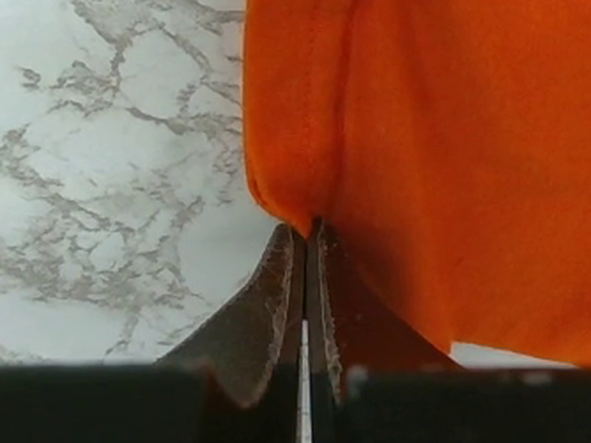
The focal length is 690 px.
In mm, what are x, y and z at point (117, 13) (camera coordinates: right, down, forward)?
(-32, -38, 123)

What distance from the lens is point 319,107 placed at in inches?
5.38

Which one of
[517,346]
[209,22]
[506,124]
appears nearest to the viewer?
[209,22]

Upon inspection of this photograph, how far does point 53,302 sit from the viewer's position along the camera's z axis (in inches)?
5.97

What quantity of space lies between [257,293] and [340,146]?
48 mm

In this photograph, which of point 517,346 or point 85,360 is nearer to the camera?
point 85,360

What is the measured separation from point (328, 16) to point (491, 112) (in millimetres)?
43

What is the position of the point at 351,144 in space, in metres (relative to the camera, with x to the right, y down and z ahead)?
(0.012, -0.016, 0.143)

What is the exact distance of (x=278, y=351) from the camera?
86 millimetres

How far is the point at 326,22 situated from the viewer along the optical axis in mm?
129

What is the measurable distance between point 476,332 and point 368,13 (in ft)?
0.288

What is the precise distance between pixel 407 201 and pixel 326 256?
0.110ft

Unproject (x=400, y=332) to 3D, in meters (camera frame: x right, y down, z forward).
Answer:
(0.014, 0.014, 0.090)

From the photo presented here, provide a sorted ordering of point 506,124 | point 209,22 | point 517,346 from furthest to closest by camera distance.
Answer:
point 517,346 → point 506,124 → point 209,22

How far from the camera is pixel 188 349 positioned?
87 mm

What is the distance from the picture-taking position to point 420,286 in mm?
160

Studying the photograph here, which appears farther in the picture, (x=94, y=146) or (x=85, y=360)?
(x=85, y=360)

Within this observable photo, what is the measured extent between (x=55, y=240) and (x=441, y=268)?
8.6 cm

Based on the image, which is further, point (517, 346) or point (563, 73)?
point (517, 346)

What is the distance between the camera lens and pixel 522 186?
157mm

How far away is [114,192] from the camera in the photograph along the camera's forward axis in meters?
0.141

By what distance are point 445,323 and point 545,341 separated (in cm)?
3.1

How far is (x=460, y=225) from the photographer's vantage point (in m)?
0.160
